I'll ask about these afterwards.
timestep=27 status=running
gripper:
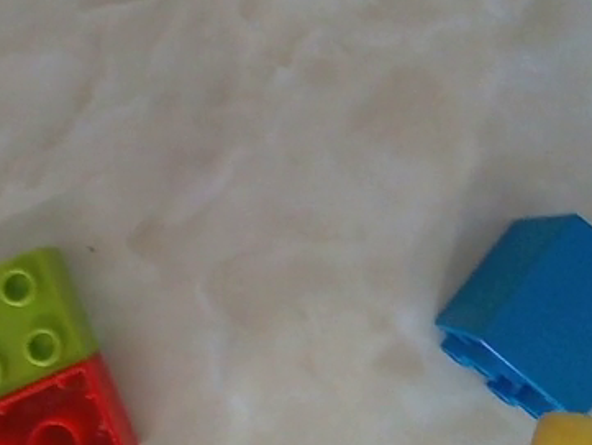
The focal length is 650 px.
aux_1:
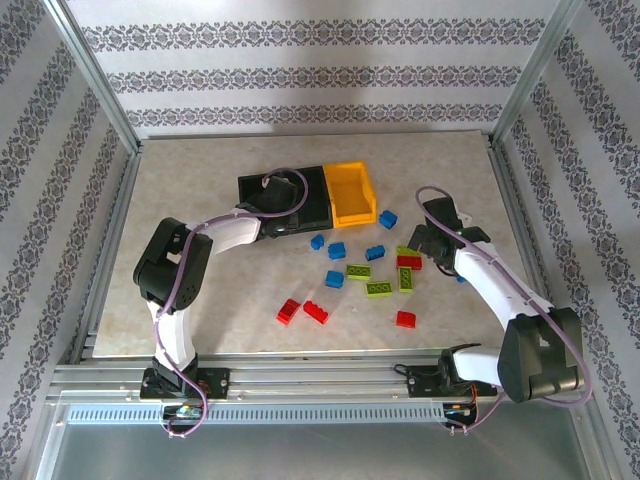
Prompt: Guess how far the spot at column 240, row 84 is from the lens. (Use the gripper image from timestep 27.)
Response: approx. 18.6 cm

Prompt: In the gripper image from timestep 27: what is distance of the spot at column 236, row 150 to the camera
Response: approx. 18.5 cm

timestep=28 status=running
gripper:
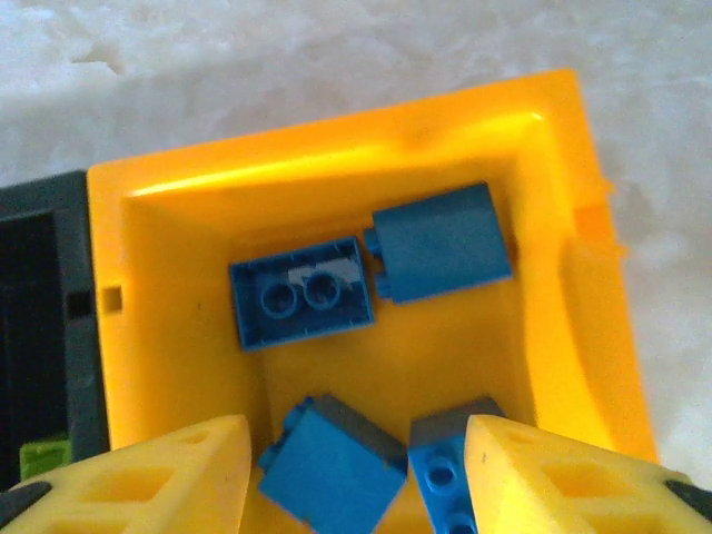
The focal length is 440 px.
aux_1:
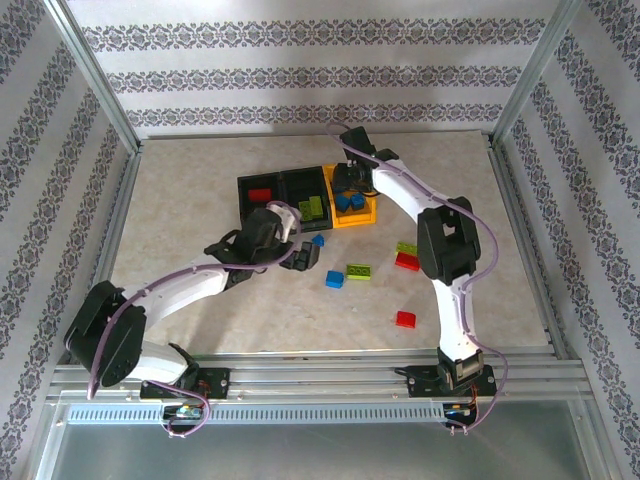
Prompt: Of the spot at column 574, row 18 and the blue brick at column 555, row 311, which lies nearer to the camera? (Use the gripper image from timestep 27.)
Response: the blue brick at column 555, row 311

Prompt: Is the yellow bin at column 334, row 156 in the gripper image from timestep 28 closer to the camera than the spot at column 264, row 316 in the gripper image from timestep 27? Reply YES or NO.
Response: YES

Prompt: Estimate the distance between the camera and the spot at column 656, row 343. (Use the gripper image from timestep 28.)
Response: approx. 15.8 cm

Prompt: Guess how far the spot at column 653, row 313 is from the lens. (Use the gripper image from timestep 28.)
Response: approx. 15.9 cm

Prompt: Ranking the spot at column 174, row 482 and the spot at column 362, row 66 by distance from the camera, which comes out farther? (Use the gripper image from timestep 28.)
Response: the spot at column 362, row 66

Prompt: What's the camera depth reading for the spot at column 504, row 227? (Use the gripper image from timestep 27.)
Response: approx. 19.3 cm

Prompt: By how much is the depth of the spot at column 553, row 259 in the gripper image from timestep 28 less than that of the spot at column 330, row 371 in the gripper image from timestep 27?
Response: 8.2 cm

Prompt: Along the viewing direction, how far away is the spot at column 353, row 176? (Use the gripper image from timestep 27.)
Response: approx. 18.8 cm

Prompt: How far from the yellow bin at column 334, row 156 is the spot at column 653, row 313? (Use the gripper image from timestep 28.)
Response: approx. 13.4 cm

